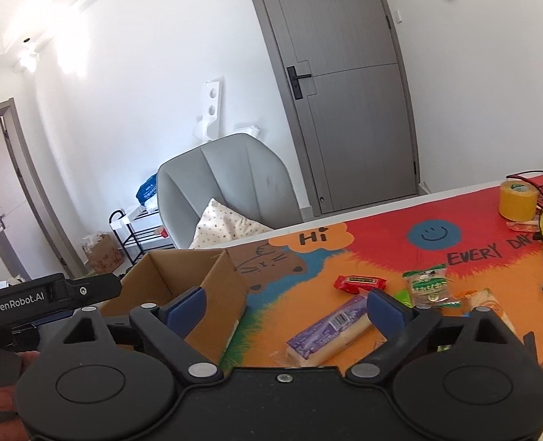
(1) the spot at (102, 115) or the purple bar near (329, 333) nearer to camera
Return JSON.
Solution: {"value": "purple bar near (329, 333)"}
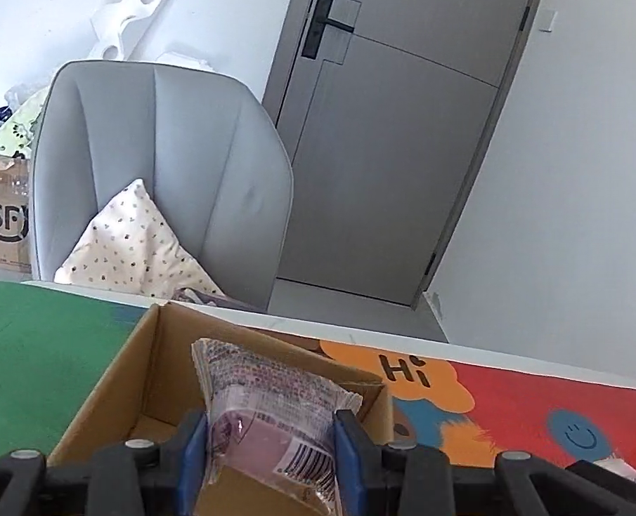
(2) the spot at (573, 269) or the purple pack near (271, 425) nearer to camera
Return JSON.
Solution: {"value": "purple pack near (271, 425)"}
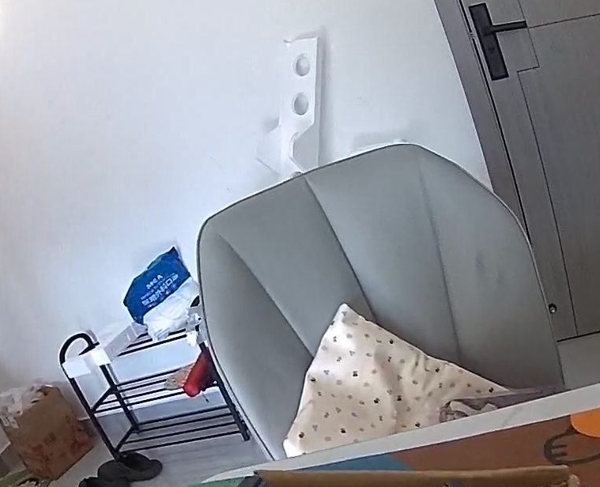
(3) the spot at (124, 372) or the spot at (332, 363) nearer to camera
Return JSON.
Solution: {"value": "spot at (332, 363)"}
